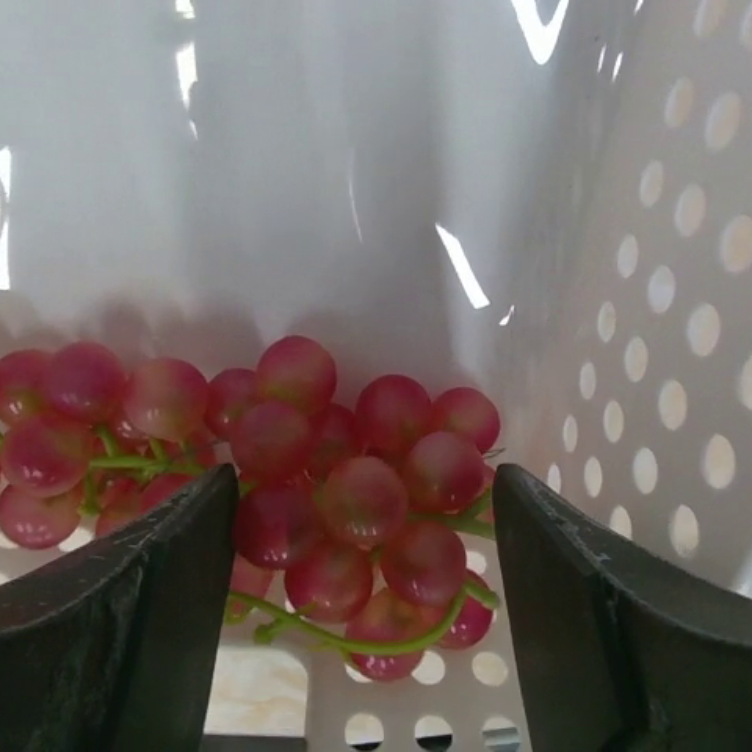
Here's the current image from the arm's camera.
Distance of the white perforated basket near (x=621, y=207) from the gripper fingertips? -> 7.9cm
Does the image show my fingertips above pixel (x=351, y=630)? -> yes
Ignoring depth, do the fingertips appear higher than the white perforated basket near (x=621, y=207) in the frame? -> no
